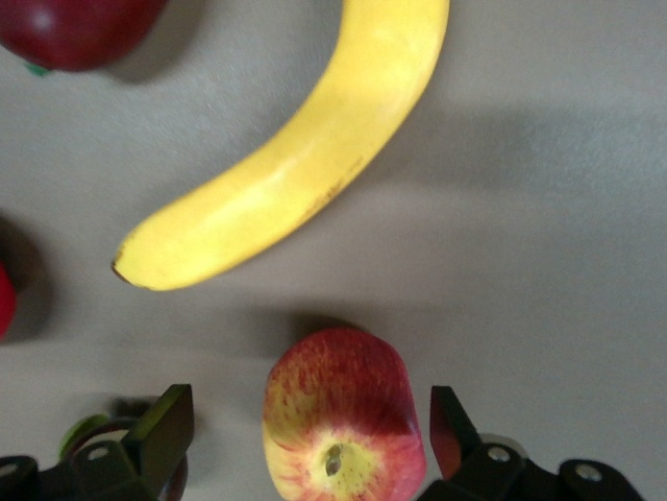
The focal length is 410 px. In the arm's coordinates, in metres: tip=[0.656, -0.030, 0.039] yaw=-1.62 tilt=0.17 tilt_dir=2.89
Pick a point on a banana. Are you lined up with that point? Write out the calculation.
Banana: at (248, 208)
Spot straight below the gripper: (311, 407)
Gap right in the picture ≈ -0.021 m
Gap up in the picture ≈ 0.081 m
Picture right, in the arm's axes = (cos(yaw), sin(yaw)) = (cos(-1.62), sin(-1.62)) = (-0.049, -0.999)
Picture up, in the arm's axes = (-sin(yaw), cos(yaw)) = (0.999, -0.049)
Move = gap right × picture right + gap up × picture up = -0.021 × (-0.049, -0.999) + 0.081 × (0.999, -0.049) = (0.082, 0.017) m
New position = tip + move = (0.656, -0.030) + (0.082, 0.017) = (0.738, -0.013) m
Length of the move = √(0.082² + 0.017²) = 0.084 m
Lined up (within 0.02 m)? 0.084 ≥ 0.02, so no
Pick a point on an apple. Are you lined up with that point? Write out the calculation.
Apple: at (339, 420)
Spot straight below the gripper: (311, 407)
Gap right in the picture ≈ 0.012 m
Gap up in the picture ≈ 0.008 m (measured parallel to the ground, though from here the point appears below the landing spot)
Picture right, in the arm's axes = (cos(yaw), sin(yaw)) = (cos(-1.62), sin(-1.62)) = (-0.049, -0.999)
Picture up, in the arm's axes = (-sin(yaw), cos(yaw)) = (0.999, -0.049)
Move = gap right × picture right + gap up × picture up = 0.012 × (-0.049, -0.999) + 0.008 × (0.999, -0.049) = (0.007, -0.012) m
New position = tip + move = (0.656, -0.030) + (0.007, -0.012) = (0.663, -0.042) m
Length of the move = √(0.007² + (-0.012)²) = 0.014 m
Lined up (within 0.02 m)? 0.014 < 0.02, so yes
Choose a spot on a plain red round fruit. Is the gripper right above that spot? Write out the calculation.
Plain red round fruit: at (70, 36)
Spot straight below the gripper: (311, 407)
Gap right in the picture ≈ -0.075 m
Gap up in the picture ≈ 0.139 m
Picture right, in the arm's axes = (cos(yaw), sin(yaw)) = (cos(-1.62), sin(-1.62)) = (-0.049, -0.999)
Picture up, in the arm's axes = (-sin(yaw), cos(yaw)) = (0.999, -0.049)
Move = gap right × picture right + gap up × picture up = -0.075 × (-0.049, -0.999) + 0.139 × (0.999, -0.049) = (0.143, 0.068) m
New position = tip + move = (0.656, -0.030) + (0.143, 0.068) = (0.799, 0.038) m
Length of the move = √(0.143² + 0.068²) = 0.158 m
Lined up (within 0.02 m)? 0.158 ≥ 0.02, so no
